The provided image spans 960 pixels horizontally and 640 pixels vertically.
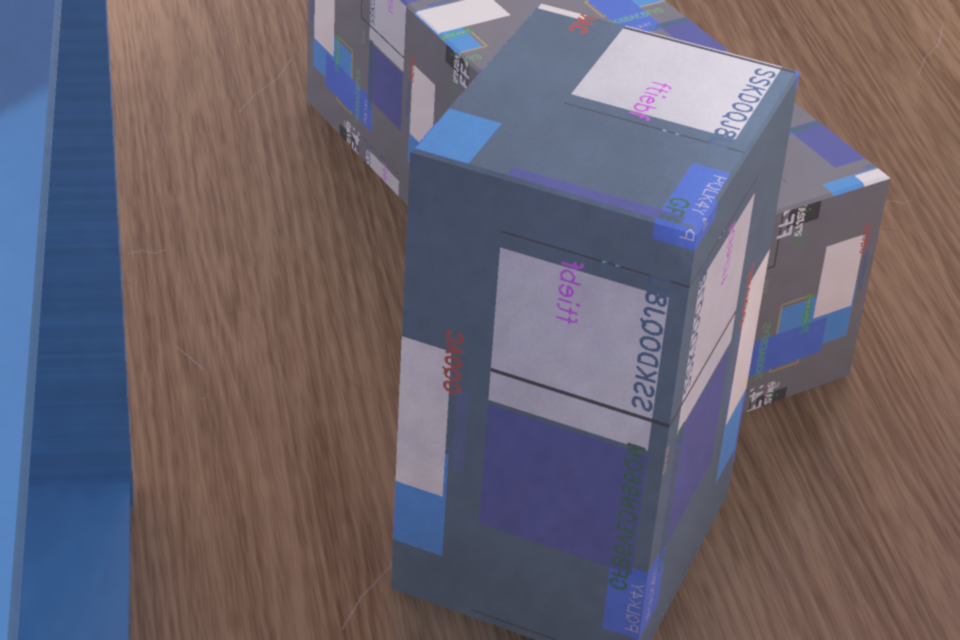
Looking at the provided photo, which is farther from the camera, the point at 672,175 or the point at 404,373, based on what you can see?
the point at 404,373

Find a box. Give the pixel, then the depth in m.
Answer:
(581, 323), 0.464 m

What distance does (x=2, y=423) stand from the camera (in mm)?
231

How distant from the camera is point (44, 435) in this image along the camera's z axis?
538 mm

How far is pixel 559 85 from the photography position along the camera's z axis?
0.481 m

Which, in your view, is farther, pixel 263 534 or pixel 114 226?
pixel 263 534

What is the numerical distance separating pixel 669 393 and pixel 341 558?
11.9cm

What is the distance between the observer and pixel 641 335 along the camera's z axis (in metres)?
0.459

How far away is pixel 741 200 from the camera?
47.2cm

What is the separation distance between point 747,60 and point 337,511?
160 mm

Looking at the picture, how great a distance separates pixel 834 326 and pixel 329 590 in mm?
163

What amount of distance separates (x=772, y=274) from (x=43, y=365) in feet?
0.625

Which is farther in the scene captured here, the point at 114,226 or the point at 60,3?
the point at 114,226

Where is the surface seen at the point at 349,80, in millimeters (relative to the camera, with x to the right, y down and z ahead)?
(-41, -76, 681)

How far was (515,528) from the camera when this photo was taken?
1.662 feet

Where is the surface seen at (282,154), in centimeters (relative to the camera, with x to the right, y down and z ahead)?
(-6.3, -5.3, 68.9)

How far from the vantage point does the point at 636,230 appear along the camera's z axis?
44.5 centimetres

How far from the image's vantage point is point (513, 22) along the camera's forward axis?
0.627 metres
